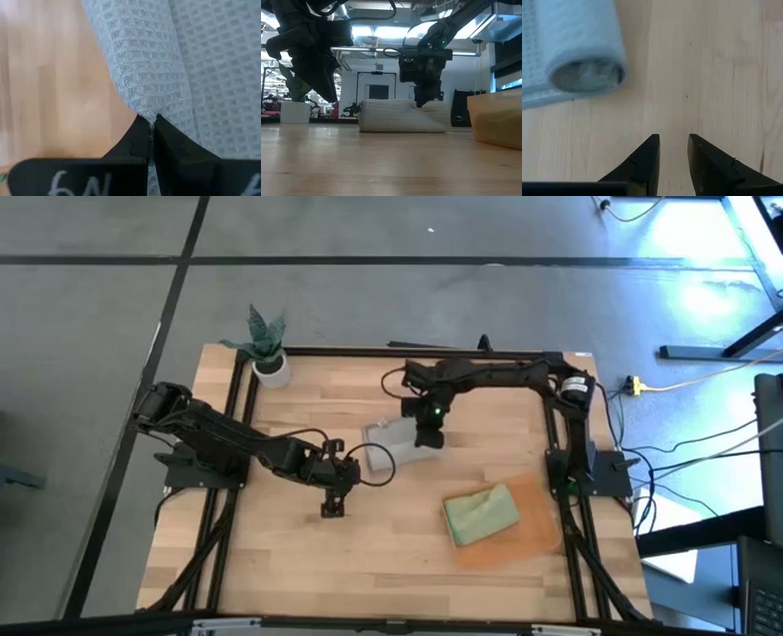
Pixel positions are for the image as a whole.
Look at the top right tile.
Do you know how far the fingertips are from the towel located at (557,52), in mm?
99
